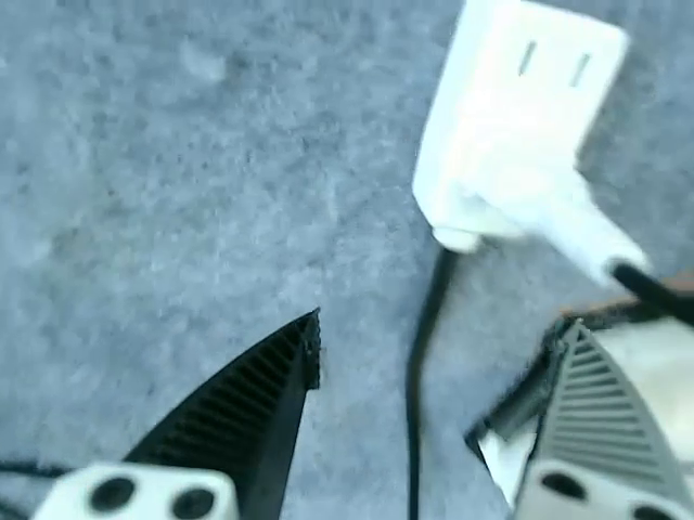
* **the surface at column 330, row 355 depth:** 160 mm
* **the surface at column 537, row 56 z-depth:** 98 mm
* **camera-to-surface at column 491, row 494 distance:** 221 mm
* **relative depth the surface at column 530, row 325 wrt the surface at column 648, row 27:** 49 mm
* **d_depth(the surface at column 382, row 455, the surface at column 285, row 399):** 93 mm
